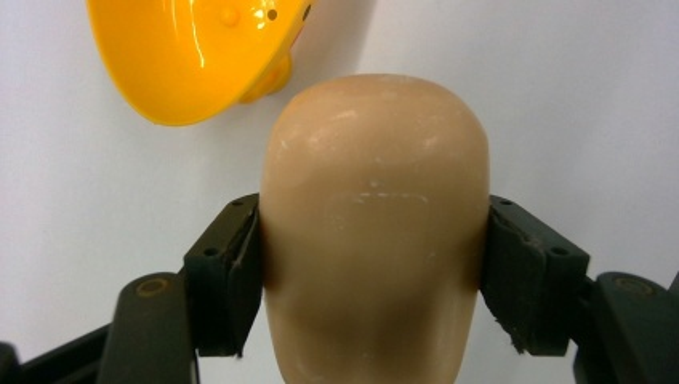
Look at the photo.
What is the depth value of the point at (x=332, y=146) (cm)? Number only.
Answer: 7.5
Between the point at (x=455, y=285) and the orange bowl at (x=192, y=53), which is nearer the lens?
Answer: point at (x=455, y=285)
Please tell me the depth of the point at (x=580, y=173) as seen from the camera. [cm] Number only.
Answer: 16.7
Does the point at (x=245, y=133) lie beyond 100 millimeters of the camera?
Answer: Yes
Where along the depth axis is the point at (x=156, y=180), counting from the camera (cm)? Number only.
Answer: 18.9
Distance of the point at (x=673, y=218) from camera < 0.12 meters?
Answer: No
